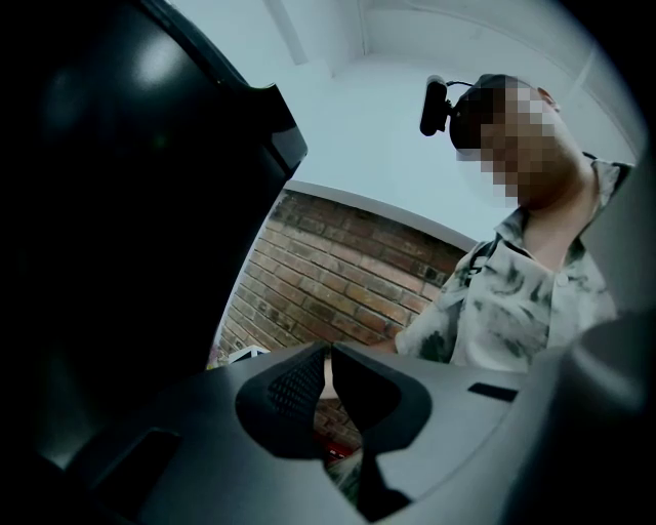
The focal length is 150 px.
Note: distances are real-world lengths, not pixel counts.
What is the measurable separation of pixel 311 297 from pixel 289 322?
135 millimetres

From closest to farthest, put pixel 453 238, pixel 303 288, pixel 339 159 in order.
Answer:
pixel 453 238 → pixel 339 159 → pixel 303 288

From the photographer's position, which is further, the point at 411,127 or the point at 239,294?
the point at 239,294

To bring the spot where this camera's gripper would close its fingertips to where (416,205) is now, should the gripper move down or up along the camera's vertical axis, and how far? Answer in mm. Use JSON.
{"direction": "up", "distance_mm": 218}

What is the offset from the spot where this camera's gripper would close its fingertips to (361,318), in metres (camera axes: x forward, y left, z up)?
(0.413, -0.108, -0.144)

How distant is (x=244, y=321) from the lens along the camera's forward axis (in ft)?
2.084

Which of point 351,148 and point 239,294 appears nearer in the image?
point 351,148

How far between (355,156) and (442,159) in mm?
305

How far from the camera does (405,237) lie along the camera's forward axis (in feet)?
1.755

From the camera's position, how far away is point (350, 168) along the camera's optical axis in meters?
0.466

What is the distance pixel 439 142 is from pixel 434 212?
0.325m

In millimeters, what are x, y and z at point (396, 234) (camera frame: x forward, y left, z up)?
(545, -252, 106)

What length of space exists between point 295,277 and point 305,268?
5.7 cm

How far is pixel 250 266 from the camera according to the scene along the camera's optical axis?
0.682 meters

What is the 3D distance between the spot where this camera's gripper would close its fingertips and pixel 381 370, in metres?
0.050

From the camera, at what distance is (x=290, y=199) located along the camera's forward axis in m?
0.697

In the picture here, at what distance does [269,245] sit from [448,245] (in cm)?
73.6

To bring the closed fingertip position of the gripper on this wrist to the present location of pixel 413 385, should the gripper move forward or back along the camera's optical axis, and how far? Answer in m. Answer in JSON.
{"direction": "back", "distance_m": 0.060}

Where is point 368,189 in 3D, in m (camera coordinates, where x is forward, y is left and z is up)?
(0.439, -0.122, 0.225)

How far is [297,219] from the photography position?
0.664 metres

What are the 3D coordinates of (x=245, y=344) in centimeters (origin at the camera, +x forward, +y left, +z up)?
(61.2, 37.9, -37.3)

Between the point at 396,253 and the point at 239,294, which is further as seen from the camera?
the point at 239,294

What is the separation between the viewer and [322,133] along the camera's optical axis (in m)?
0.528

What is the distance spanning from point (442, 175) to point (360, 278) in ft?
1.463

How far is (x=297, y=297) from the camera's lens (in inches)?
23.39

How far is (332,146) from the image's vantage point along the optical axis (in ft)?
1.648

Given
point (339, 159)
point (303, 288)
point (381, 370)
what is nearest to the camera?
point (381, 370)
